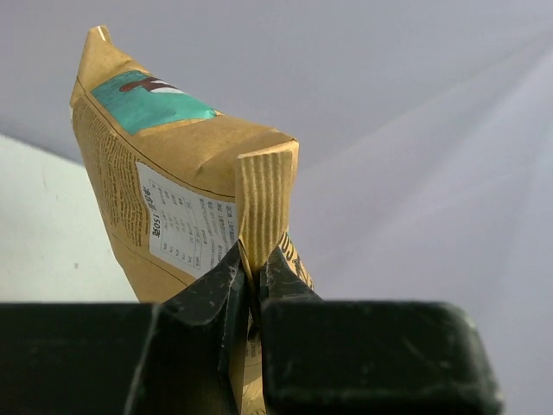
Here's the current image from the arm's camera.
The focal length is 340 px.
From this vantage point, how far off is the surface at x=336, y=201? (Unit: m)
0.849 meters
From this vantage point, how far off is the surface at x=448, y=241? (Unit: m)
0.696 meters
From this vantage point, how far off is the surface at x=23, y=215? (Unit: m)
0.549 meters
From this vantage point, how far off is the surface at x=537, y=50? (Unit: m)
0.682 meters
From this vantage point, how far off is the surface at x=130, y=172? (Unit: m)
0.174 meters
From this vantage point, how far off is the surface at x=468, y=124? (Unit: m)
0.734 meters
